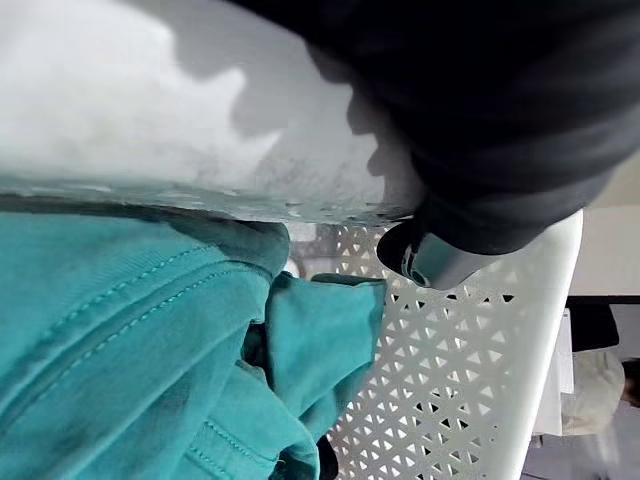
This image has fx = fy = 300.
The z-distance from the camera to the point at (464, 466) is 13.8 cm.
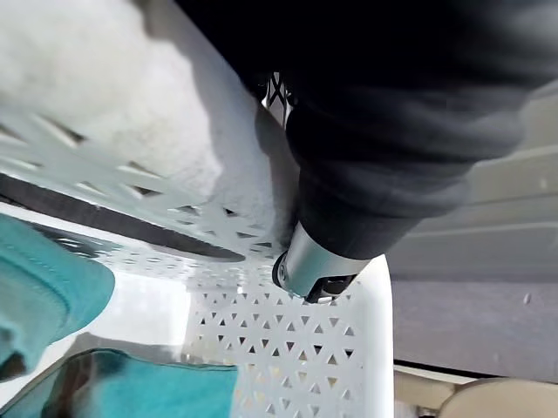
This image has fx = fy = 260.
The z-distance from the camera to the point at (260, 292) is 20.8 cm.
